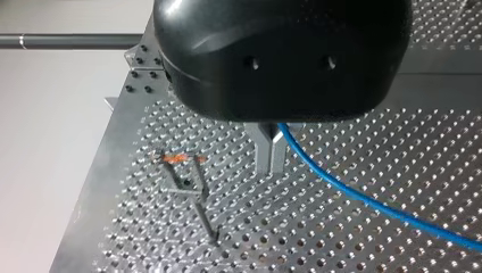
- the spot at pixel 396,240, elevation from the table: 0.0 cm.
